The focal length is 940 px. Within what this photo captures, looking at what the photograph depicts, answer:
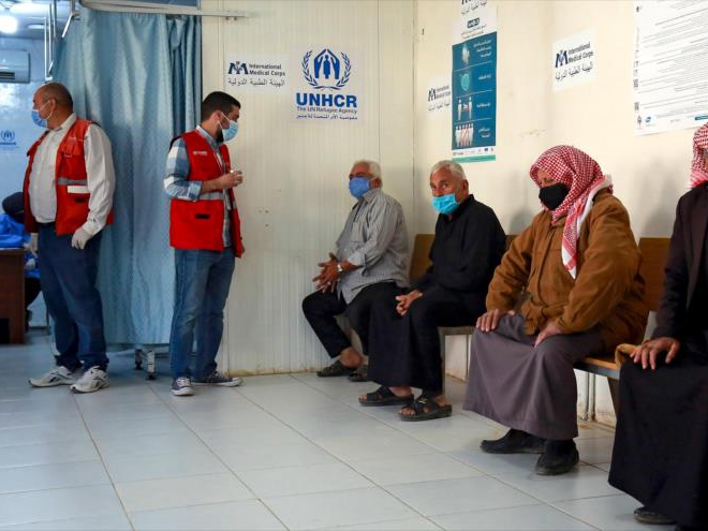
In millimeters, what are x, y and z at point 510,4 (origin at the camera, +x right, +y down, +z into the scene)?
(830, -1386, 4998)

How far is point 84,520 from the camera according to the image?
2.97m

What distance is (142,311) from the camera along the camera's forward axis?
5.67 m

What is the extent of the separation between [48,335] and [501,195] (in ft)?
15.3

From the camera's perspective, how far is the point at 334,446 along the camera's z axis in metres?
3.95

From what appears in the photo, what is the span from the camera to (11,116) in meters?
10.1

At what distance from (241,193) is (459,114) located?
1.39 m

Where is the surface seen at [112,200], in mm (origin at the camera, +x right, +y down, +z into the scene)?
(-1352, -366, 5306)

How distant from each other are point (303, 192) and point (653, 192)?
8.22 feet

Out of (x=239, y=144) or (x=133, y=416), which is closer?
(x=133, y=416)

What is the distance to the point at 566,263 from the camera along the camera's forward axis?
361 cm

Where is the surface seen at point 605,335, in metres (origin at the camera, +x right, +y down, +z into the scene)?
(0.94, 0.26, 3.51)

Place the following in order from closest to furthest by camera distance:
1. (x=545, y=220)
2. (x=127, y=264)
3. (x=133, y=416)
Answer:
(x=545, y=220), (x=133, y=416), (x=127, y=264)

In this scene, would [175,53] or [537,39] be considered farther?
[175,53]

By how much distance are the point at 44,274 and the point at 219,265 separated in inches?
40.7

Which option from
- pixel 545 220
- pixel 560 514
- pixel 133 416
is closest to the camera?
pixel 560 514

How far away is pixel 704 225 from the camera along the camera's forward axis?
2952 millimetres

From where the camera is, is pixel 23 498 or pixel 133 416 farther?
pixel 133 416

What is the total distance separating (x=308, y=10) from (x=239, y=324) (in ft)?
6.52

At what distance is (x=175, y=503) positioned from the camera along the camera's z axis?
3137 mm

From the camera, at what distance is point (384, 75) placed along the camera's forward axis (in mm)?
6048

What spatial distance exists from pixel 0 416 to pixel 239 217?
70.6 inches

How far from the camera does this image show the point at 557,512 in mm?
3019
